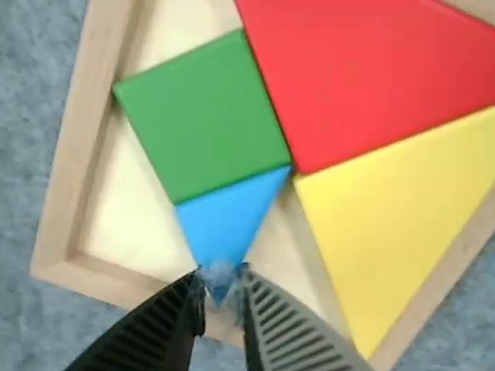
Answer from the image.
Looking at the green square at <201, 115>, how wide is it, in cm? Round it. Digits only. 3
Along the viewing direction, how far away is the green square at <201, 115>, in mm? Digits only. 105
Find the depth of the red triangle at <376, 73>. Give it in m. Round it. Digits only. 0.10
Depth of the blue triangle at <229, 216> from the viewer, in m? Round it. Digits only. 0.11
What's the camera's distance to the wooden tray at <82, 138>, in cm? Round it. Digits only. 11
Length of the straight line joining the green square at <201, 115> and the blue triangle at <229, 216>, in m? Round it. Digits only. 0.03
